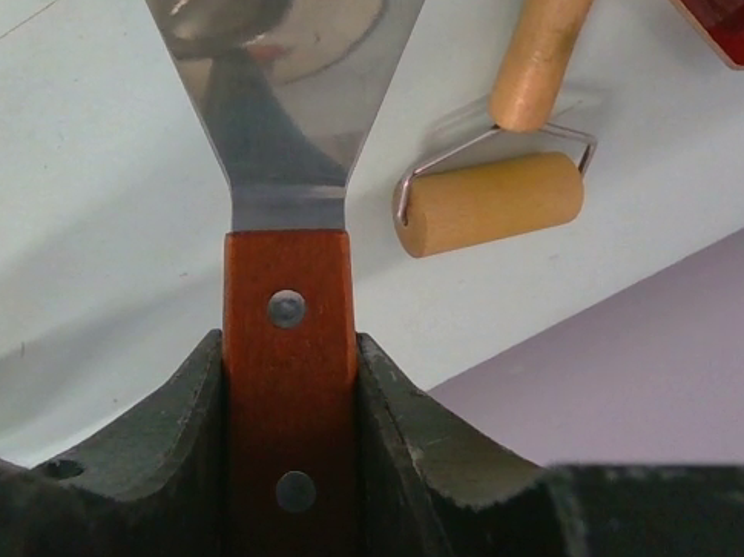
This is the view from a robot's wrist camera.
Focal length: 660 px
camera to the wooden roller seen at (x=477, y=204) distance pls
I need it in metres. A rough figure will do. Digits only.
0.33
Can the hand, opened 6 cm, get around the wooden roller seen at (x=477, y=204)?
Yes
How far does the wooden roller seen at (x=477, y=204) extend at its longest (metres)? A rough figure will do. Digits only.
0.10
